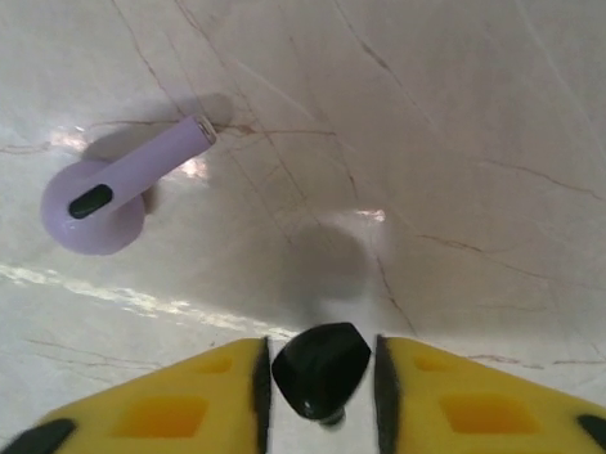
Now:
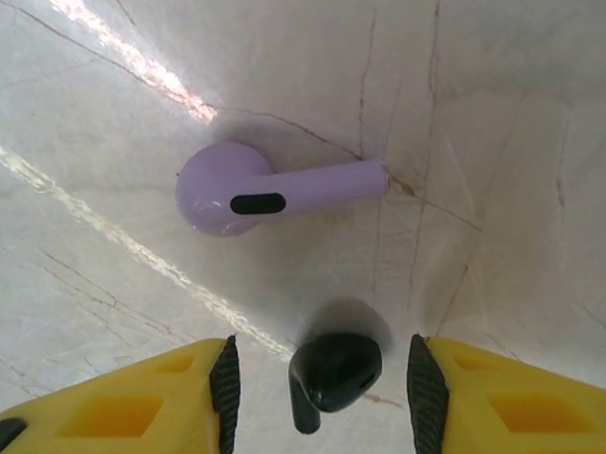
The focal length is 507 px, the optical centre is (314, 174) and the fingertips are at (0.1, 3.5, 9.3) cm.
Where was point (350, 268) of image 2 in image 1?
[255, 231]
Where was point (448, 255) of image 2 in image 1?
[325, 173]
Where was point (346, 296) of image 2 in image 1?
[274, 260]
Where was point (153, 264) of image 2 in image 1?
[111, 308]
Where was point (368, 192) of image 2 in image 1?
[194, 147]
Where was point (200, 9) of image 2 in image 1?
out of view
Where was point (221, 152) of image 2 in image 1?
[65, 175]
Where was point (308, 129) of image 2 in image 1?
[131, 120]
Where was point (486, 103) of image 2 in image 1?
[247, 11]
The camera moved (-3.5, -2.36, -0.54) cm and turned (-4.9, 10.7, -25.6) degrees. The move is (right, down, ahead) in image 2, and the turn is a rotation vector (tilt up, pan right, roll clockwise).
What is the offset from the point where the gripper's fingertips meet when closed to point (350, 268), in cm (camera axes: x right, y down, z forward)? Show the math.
Match in image 1: (255, 231)
Lens distortion: small
With the camera's turn undone = (255, 231) rotated by (4.9, -10.7, 25.6) degrees = (149, 137)
Disparity in x = 149 - 350 = -201 px
Pixels from centre = 149 - 314 = -165 px
Depth = (focal length * move right - pixels from centre * move ahead) / disparity = (507 * (-3.5) - (-165) * (-0.54)) / (-201) = (-1774.5 - 89.1) / (-201) = -1863.6 / (-201) = 9.3 cm
Right of the camera = (x - centre x) * depth / focal length = (350 - 314) * 9.3 / 507 = 0.7 cm
Down from the camera = (y - centre y) * depth / focal length = (268 - 174) * 9.3 / 507 = 1.7 cm
Offset = (right, down, depth) - fingertips = (0.7, 1.7, 9.3) - (0.1, 3.5, 9.3) = (0.6, -1.8, 0.0) cm
If I closed now, would that point be between the fingertips? maybe
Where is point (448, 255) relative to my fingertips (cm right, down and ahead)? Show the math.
Match in image 1: (325, 173)
Lens distortion: small
With the camera's turn undone = (325, 173) rotated by (4.9, -10.7, 25.6) degrees = (242, 114)
Disparity in x = 242 - 448 = -206 px
Pixels from centre = 242 - 314 = -72 px
Depth = (focal length * move right - pixels from centre * move ahead) / disparity = (507 * (-3.5) - (-72) * (-0.54)) / (-206) = (-1774.5 - 38.88) / (-206) = -1813.38 / (-206) = 8.8 cm
Right of the camera = (x - centre x) * depth / focal length = (448 - 314) * 8.8 / 507 = 2.3 cm
Down from the camera = (y - centre y) * depth / focal length = (255 - 174) * 8.8 / 507 = 1.4 cm
Offset = (right, down, depth) - fingertips = (2.3, 1.4, 8.8) - (0.1, 3.5, 9.3) = (2.2, -2.1, -0.5) cm
If I closed now, would that point be between the fingertips? no
